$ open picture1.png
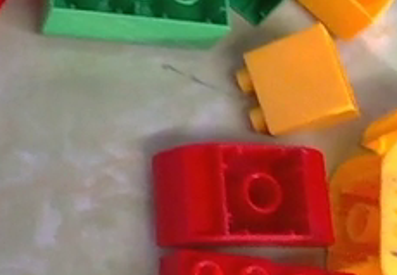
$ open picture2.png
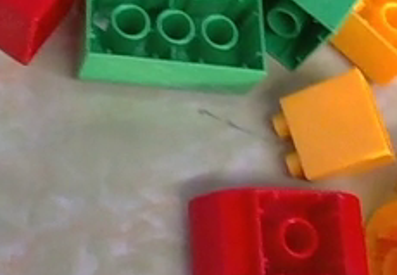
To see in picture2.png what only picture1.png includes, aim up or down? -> Down
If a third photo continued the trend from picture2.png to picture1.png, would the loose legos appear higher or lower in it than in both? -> Higher
